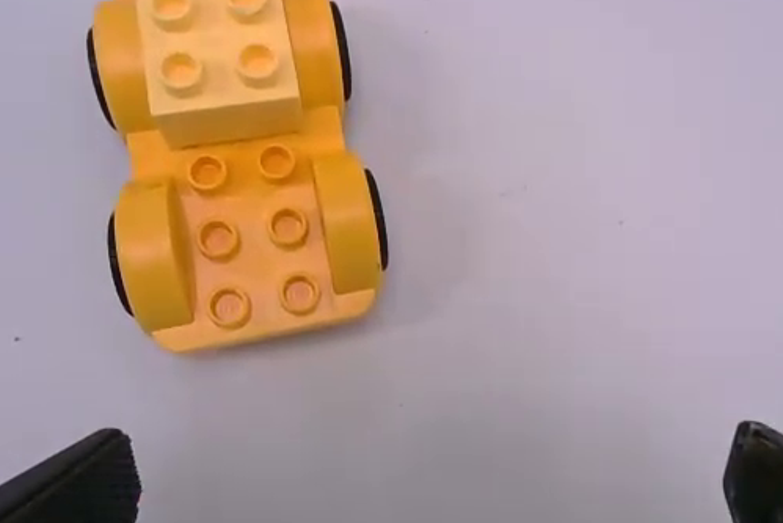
Gripper pointing at the paler four-stud block at (222,54) with under 3 centimeters of offset from its axis? Write 1 for yes and 0 for no.
0

How far does the camera sit from the paler four-stud block at (222,54)? [cm]
13.6 centimeters.

